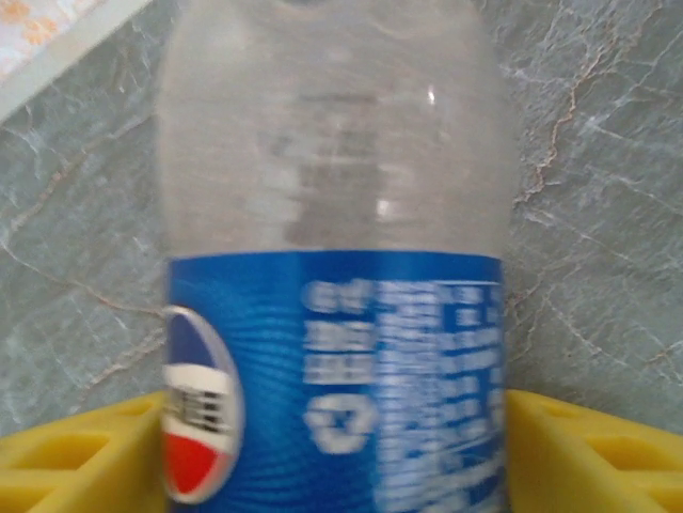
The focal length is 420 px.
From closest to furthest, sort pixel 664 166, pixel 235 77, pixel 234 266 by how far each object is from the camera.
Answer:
pixel 234 266, pixel 664 166, pixel 235 77

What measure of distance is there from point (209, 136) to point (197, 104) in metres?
0.014

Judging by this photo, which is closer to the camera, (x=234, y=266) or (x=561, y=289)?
(x=234, y=266)

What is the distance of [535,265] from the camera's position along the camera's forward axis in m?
0.098

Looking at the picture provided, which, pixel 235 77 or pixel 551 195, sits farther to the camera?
pixel 235 77

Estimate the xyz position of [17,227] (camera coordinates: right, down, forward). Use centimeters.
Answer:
(-11.7, -0.9, 14.7)

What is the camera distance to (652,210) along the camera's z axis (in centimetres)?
9.3

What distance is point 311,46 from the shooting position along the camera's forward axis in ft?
0.372

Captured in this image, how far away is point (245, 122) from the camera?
112mm

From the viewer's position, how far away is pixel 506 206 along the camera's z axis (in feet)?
0.333

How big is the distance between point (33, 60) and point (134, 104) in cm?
6.7

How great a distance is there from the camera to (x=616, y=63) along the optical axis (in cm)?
9.9

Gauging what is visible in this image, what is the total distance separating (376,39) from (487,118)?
36 millimetres

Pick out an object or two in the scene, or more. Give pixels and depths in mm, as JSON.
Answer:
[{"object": "blue-labelled bottle", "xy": [336, 353], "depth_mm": 56}]

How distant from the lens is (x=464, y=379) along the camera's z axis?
6.2 centimetres

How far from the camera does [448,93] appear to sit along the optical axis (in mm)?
102

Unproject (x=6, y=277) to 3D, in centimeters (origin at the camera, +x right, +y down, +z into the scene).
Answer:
(-11.8, 0.8, 14.4)

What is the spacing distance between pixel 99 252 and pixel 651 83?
161 mm
